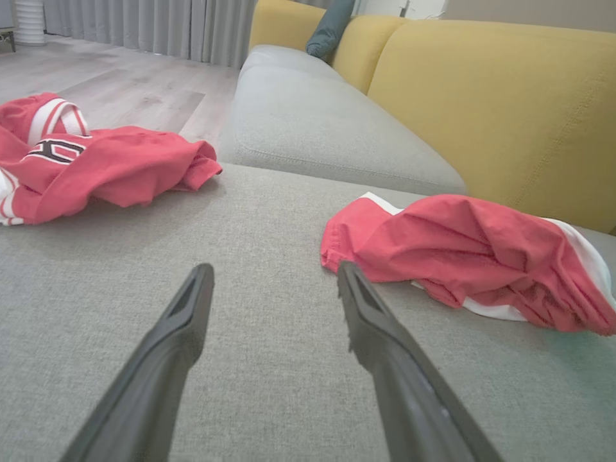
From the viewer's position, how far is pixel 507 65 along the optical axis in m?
0.763

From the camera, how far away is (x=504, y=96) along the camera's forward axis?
29.49 inches

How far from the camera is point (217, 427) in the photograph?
158mm

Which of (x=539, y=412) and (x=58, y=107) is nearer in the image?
(x=539, y=412)

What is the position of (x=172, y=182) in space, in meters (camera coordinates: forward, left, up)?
(0.296, 0.131, 0.048)

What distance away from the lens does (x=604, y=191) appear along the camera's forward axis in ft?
2.213

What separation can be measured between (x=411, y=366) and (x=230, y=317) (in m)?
0.164

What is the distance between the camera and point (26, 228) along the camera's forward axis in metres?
0.233

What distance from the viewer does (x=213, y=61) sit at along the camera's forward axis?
11.020 ft

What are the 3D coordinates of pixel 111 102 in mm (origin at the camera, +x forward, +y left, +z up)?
(1639, 1081, 717)

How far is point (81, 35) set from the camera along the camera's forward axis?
299.5 cm

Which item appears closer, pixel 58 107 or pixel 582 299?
pixel 582 299

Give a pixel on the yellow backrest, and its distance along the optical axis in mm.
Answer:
(505, 102), 746 mm

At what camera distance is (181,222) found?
282mm

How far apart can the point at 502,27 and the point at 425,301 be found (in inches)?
36.34

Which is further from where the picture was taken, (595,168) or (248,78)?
(248,78)

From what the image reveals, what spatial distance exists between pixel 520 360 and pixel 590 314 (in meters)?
0.058

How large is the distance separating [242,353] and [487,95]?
34.36 inches
